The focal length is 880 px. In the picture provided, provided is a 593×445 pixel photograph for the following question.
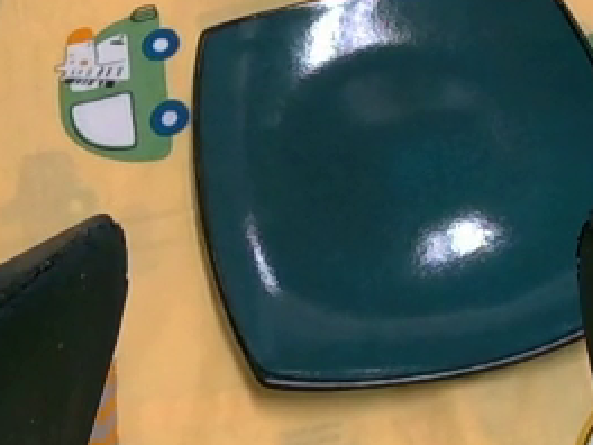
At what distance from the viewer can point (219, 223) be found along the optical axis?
0.368m

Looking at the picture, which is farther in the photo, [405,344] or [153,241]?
[153,241]

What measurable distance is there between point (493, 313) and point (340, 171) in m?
0.088

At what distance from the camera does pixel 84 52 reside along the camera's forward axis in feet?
1.428

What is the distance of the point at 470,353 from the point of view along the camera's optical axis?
0.339m

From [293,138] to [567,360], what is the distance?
14.7cm

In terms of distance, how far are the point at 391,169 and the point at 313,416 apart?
0.106m

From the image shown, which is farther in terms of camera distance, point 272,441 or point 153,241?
point 153,241

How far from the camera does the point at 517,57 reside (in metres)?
0.388

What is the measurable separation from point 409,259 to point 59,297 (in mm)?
250

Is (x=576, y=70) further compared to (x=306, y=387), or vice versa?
(x=576, y=70)

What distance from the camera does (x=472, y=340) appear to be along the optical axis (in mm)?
341

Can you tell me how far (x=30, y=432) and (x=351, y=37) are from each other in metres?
0.314

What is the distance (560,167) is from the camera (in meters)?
0.364

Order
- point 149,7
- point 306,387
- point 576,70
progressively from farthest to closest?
point 149,7
point 576,70
point 306,387

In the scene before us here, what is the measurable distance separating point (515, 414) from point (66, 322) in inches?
10.07

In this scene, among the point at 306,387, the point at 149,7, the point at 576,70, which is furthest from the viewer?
the point at 149,7

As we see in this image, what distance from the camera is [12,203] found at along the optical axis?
1.326ft

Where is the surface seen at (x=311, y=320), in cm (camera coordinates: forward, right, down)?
(34.9, 0.6, 3.8)

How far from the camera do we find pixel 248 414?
353 mm

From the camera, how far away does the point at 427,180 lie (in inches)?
14.56

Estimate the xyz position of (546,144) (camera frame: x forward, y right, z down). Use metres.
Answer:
(0.369, 0.108, -0.033)

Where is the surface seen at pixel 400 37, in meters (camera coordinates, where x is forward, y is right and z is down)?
(0.397, 0.048, -0.085)
